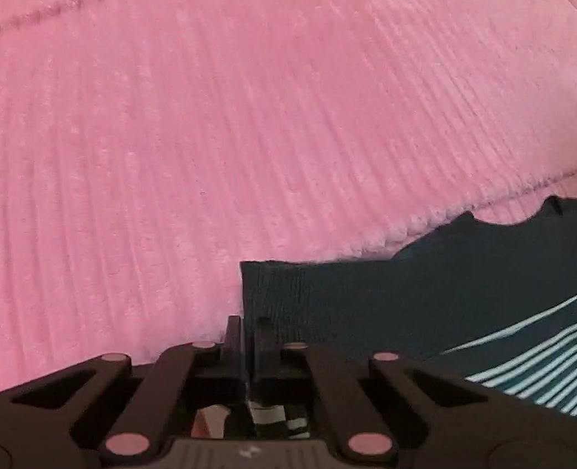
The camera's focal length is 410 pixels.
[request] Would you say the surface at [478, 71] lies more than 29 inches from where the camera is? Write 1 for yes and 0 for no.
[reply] 0
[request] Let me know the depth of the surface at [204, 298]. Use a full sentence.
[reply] Relative to the camera, the surface at [204, 298] sits at a depth of 8 inches.
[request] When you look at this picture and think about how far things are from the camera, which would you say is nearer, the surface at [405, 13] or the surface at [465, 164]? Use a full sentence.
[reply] Comparing how far the surface at [405, 13] and the surface at [465, 164] are from the camera, the nearer is the surface at [465, 164].
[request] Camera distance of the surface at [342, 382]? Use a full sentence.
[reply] Along the camera's viewing axis, the surface at [342, 382] is 3 inches out.
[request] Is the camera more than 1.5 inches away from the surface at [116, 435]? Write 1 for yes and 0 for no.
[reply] 1
